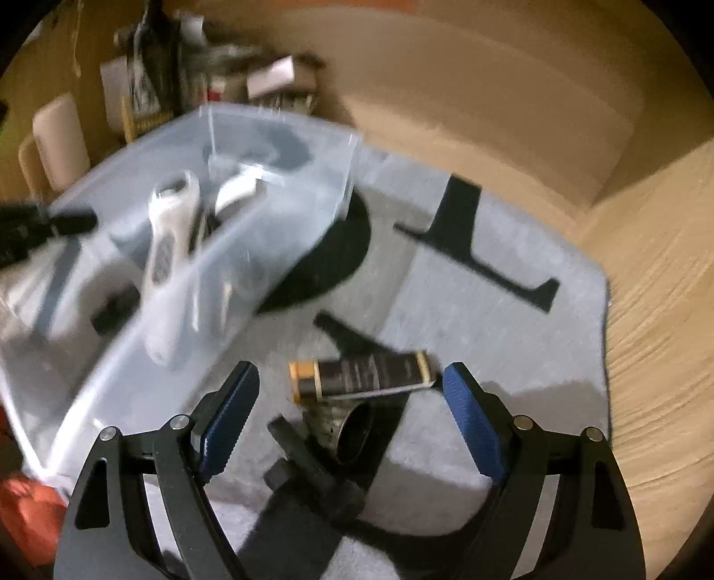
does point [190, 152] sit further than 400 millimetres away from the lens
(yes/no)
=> No
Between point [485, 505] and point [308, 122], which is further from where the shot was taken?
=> When point [308, 122] and point [485, 505] are compared by camera distance, the farther is point [308, 122].
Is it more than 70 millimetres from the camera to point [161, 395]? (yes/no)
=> Yes
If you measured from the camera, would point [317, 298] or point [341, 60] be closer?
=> For point [317, 298] versus point [341, 60], closer to the camera is point [317, 298].
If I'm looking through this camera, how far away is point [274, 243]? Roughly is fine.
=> Looking through the camera, point [274, 243] is about 147 millimetres away.
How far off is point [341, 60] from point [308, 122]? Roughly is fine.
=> Point [308, 122] and point [341, 60] sit about 219 millimetres from each other.
